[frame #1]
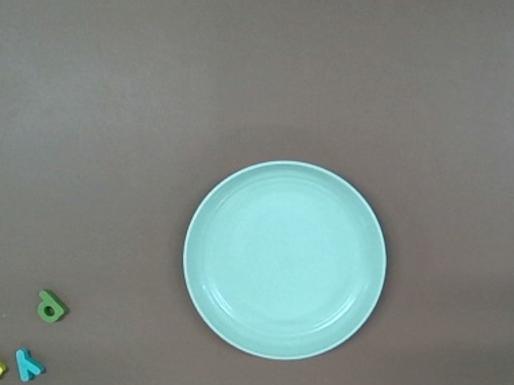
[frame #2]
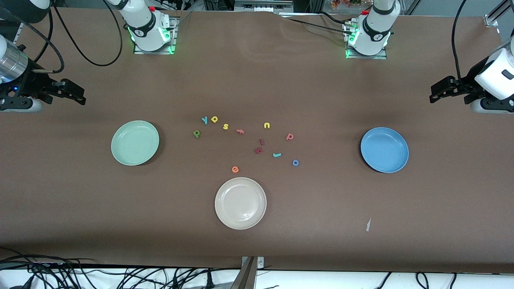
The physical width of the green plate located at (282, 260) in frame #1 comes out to 199 mm.
